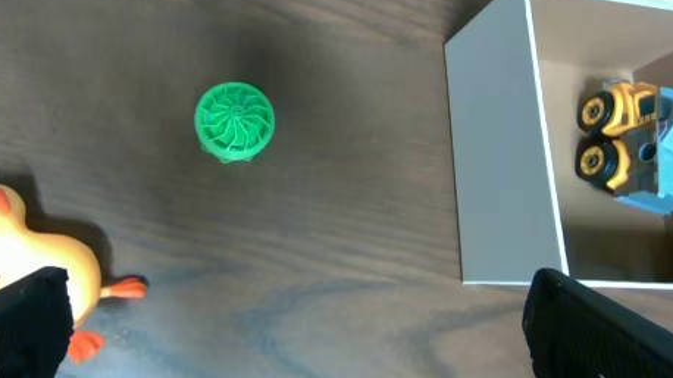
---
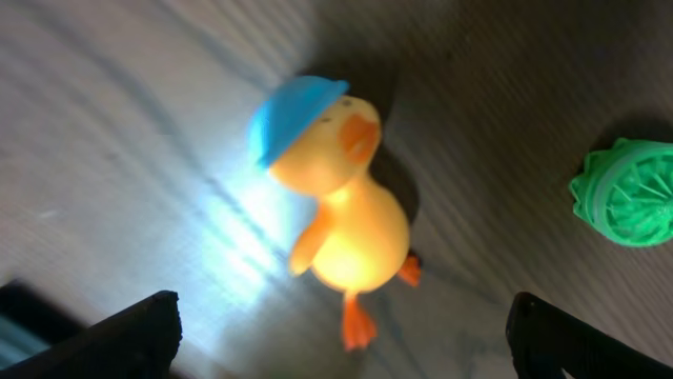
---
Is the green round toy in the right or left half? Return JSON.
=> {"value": "right"}
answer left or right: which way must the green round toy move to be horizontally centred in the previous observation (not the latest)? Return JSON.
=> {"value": "right"}
